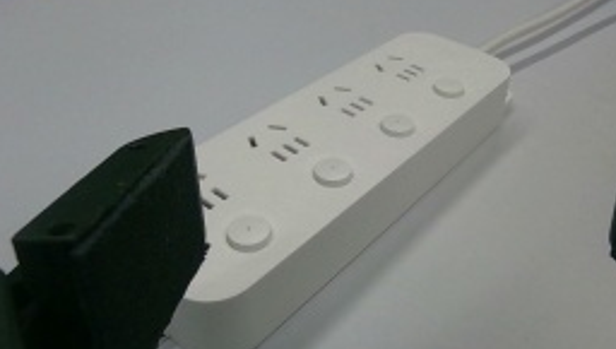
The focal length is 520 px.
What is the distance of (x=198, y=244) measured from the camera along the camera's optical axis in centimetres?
10.3

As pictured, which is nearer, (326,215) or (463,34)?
(326,215)

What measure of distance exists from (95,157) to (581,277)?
0.741ft

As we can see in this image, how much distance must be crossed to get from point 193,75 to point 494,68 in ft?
0.575

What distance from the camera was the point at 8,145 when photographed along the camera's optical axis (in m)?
0.274

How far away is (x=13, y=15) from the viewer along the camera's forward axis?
0.398 meters

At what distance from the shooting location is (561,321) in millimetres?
179

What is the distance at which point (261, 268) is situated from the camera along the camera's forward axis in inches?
6.52

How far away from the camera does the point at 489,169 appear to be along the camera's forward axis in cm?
24.8

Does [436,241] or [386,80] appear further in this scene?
[386,80]

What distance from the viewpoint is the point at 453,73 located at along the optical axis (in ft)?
0.853

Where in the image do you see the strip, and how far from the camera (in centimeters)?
[342,169], 19.9 centimeters

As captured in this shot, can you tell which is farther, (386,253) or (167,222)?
(386,253)

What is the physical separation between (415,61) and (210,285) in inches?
6.51

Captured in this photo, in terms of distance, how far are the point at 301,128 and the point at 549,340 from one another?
0.414 feet

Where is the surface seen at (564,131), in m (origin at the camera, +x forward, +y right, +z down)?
(0.271, 0.140, -0.024)

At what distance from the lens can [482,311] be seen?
0.604 feet

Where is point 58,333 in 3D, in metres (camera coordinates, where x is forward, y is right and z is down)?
(0.073, -0.033, 0.021)
